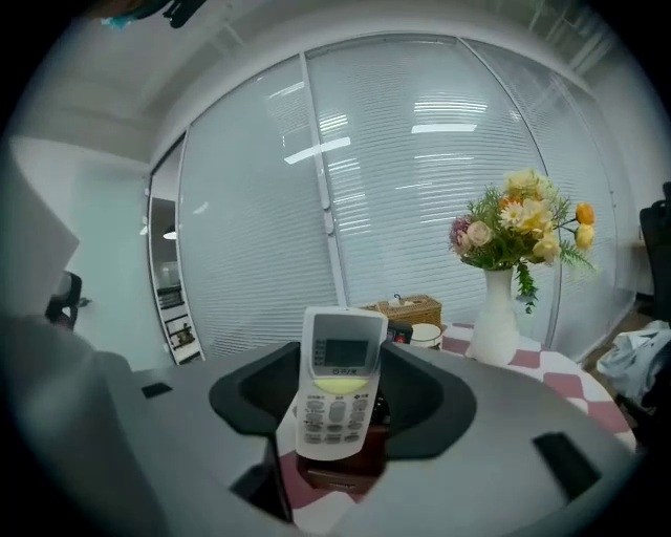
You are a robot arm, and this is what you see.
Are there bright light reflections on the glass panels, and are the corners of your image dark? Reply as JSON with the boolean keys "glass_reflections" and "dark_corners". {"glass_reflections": true, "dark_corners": true}
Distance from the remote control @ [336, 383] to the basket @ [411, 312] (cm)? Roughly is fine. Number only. 36
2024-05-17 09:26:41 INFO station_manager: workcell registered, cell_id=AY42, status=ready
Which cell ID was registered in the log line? AY42
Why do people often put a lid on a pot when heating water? A lid keeps heat and steam in, so the water boils sooner.
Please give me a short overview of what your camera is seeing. I'm looking at an indoor space with a table, where a white remote control stands between the dark gripper fingers. Behind it are a wicker basket and a white vase of mixed flowers. Large glass panels with blinds fill the background.
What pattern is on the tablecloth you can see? Reddish and white checks
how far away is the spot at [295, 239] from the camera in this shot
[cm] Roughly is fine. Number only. 63
